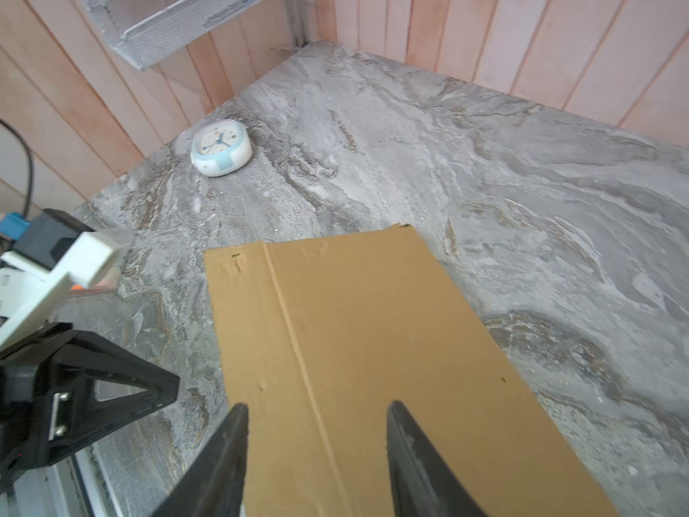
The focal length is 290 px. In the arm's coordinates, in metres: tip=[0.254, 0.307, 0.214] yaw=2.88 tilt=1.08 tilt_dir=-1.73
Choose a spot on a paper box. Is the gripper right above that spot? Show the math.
Paper box: at (370, 358)
Spot straight below the gripper: (341, 438)
Offset right in the image: about 0.021 m
Offset up in the image: about 0.046 m
Image right, in the arm's axes = (cos(yaw), sin(yaw)) = (cos(2.88), sin(2.88)) = (-0.966, 0.259)
Image up, in the arm's axes = (-sin(yaw), cos(yaw)) = (-0.259, -0.966)
Move = offset right * image right + offset up * image up = 0.021 * (-0.966, 0.259) + 0.046 * (-0.259, -0.966) = (-0.032, -0.039) m
New position = tip + move = (0.254, 0.307) + (-0.032, -0.039) = (0.222, 0.268) m
Distance to move = sqrt((-0.032)^2 + (-0.039)^2) = 0.050 m
Lined up (within 0.02 m)? 0.050 >= 0.02, so no
